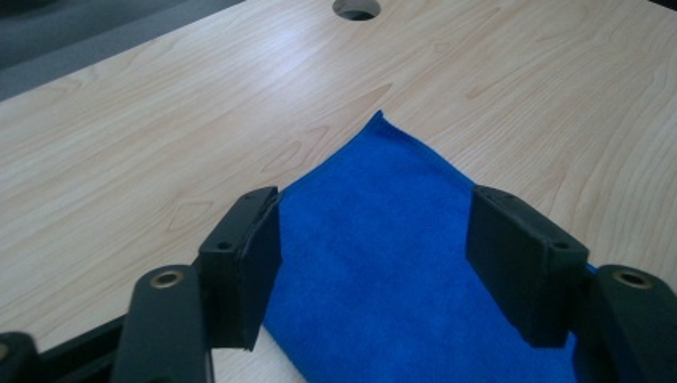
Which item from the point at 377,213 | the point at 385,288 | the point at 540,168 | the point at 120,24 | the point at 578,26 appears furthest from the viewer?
the point at 120,24

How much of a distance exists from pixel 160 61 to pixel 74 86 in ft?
0.225

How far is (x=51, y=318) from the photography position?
0.181 meters

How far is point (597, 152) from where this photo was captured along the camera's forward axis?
0.253 m

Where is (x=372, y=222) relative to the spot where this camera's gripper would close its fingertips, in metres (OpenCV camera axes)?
(0.011, 0.012, 0.099)

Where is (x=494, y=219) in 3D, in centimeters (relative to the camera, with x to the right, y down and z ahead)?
(3.9, 0.7, 8.8)

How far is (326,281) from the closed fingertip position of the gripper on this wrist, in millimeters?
91

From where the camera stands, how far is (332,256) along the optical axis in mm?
200

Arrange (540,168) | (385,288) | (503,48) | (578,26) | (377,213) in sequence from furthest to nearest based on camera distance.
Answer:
(578,26) → (503,48) → (540,168) → (377,213) → (385,288)

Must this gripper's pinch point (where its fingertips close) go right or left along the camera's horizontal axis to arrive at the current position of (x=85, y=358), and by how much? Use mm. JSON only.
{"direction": "left", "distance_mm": 54}

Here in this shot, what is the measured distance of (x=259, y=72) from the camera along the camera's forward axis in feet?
0.958

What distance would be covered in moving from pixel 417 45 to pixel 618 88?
175mm

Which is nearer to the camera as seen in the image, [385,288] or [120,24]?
[385,288]

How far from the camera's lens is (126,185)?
22.7 cm

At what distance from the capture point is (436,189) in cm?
22.9

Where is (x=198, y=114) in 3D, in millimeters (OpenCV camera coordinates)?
(-107, -59, 264)

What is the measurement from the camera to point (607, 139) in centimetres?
26.1

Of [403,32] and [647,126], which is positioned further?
[403,32]

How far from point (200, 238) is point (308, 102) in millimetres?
133

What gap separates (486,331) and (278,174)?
155 mm

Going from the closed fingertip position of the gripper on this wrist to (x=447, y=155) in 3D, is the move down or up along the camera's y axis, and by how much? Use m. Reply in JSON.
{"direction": "up", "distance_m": 0.033}

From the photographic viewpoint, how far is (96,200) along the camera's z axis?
0.220m

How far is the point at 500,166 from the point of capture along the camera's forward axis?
0.244 m

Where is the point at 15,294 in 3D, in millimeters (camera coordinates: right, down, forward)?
(-176, 56, 187)

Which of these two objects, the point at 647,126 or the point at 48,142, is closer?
the point at 48,142

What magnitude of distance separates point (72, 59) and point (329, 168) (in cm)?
138.6
